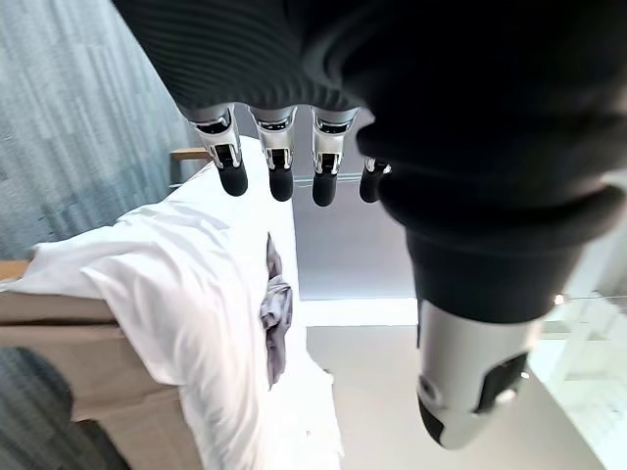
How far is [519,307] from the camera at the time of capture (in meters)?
0.07

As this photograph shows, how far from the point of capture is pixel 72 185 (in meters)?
0.72

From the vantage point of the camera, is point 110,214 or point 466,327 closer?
point 466,327

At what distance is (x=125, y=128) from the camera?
36.45 inches

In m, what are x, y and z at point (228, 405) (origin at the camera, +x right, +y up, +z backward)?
(-0.166, -0.279, -0.559)

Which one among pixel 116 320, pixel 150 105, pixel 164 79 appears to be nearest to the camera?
pixel 164 79

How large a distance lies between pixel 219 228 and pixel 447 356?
0.61 m

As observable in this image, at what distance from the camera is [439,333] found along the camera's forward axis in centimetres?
7.7

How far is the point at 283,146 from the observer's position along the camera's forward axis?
165 mm

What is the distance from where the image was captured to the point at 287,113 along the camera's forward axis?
0.14 metres

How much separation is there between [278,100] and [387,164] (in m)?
0.04

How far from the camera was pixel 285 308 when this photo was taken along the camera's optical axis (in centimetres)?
84.5

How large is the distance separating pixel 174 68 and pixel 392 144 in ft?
0.20

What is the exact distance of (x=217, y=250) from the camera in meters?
0.55

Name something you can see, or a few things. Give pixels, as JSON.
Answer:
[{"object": "garment", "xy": [275, 314]}]

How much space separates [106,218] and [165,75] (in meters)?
0.91

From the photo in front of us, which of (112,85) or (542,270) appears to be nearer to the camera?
(542,270)

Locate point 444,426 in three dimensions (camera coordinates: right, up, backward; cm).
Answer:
(3.6, -5.0, -8.9)
